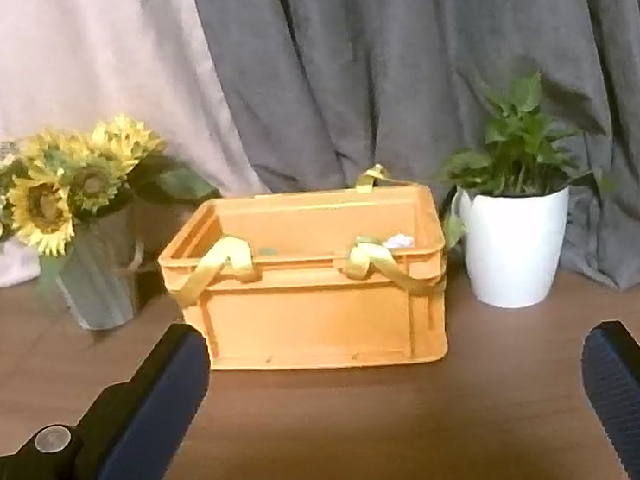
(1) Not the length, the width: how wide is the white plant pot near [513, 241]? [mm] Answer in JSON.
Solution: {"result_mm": 117}
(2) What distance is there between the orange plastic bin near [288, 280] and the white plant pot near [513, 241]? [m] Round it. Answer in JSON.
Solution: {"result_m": 0.26}
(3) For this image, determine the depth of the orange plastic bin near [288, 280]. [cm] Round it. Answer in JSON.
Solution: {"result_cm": 51}
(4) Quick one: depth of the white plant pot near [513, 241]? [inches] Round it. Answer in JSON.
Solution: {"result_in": 24}
